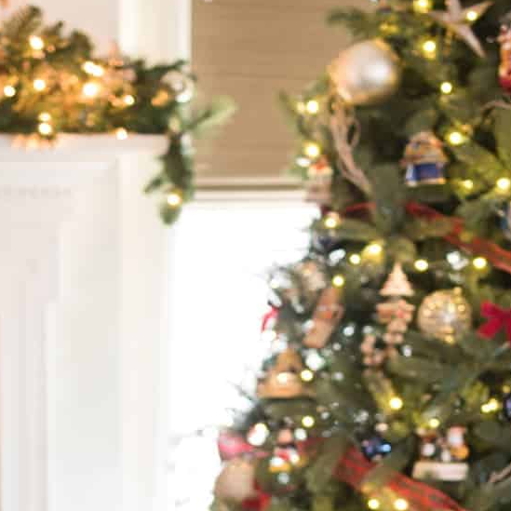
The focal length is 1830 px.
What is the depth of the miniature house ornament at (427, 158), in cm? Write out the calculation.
Edges: (425, 130), (425, 186)
True span ≈ 11.0 cm
Span in pixels = 186 − 130 = 56 px
Depth = focal length × true span / span in pixels = 1830 × 11.0 / 56 = 359.5 cm
